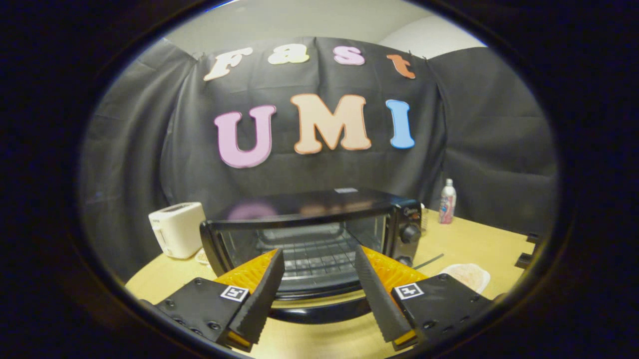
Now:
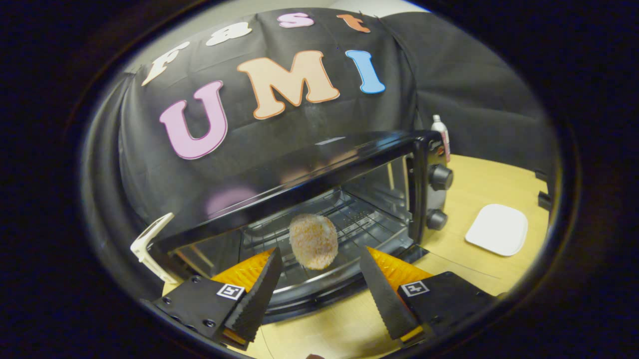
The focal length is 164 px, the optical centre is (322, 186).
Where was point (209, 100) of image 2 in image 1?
[261, 122]
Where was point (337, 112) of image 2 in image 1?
[364, 162]
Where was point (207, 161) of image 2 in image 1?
[245, 172]
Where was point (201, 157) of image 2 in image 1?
[241, 168]
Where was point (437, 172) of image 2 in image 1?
[407, 230]
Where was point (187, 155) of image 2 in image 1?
[230, 161]
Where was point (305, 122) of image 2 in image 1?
[335, 164]
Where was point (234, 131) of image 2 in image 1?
[274, 156]
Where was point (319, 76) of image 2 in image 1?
[357, 124]
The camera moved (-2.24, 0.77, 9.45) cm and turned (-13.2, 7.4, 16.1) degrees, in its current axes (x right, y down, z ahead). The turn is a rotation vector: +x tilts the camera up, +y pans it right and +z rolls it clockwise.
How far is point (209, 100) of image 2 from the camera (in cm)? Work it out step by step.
Match in image 1: (261, 122)
Lens distortion: too large to triangulate
Depth by eye ≈ 40.3 cm
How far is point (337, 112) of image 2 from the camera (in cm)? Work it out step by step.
Match in image 1: (364, 162)
Lens distortion: too large to triangulate
Depth by eye ≈ 59.2 cm
